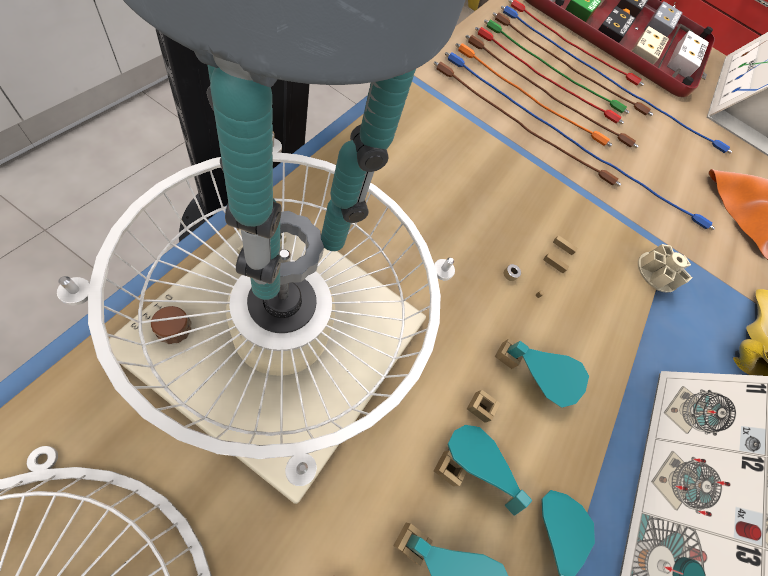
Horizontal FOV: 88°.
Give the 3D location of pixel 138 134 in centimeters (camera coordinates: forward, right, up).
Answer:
(147.5, -90.6, 56.6)

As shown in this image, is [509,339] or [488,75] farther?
[488,75]

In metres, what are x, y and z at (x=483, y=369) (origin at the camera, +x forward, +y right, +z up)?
(0.420, 0.105, -0.086)

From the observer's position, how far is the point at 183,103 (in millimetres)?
745

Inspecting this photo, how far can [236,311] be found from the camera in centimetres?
31.0

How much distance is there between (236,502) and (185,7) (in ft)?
1.102

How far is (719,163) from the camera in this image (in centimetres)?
72.7

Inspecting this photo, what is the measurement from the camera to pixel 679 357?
0.502 m

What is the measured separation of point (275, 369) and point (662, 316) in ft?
1.629

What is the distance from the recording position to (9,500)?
286 mm

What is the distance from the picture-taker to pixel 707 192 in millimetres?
677

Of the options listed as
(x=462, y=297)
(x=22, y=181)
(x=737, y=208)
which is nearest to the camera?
(x=462, y=297)

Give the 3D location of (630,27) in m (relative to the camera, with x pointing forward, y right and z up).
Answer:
(0.883, 0.544, 0.575)

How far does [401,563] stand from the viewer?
32.5cm

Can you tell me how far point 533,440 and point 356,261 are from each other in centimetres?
25.9

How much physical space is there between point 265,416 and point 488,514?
216 mm

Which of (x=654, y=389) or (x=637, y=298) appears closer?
(x=654, y=389)

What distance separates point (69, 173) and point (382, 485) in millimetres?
1552

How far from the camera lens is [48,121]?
4.412 feet

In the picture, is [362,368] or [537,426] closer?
[362,368]

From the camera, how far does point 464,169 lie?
548 millimetres

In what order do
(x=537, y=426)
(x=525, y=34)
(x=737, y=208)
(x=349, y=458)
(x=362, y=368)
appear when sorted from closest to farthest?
(x=349, y=458) → (x=362, y=368) → (x=537, y=426) → (x=737, y=208) → (x=525, y=34)

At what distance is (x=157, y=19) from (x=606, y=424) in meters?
0.487
